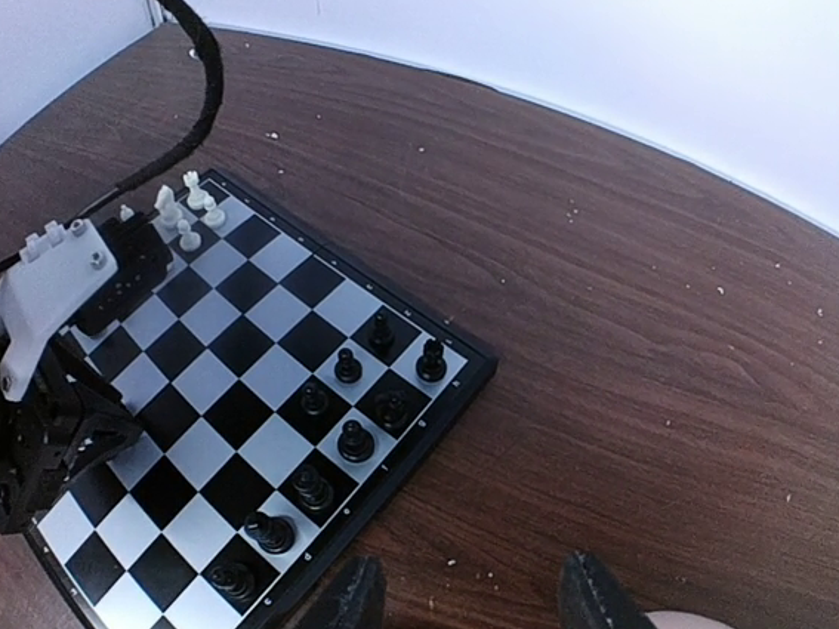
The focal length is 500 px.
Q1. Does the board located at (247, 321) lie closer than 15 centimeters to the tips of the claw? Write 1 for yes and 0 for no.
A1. 0

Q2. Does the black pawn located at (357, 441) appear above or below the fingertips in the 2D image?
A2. Above

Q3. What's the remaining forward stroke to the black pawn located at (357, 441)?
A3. Approximately 133 millimeters

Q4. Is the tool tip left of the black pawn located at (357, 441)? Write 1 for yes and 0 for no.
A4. 0

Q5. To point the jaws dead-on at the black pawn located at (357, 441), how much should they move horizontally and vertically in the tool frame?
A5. Left 56 millimeters, down 69 millimeters

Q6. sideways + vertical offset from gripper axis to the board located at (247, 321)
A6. Left 137 millimeters, down 36 millimeters

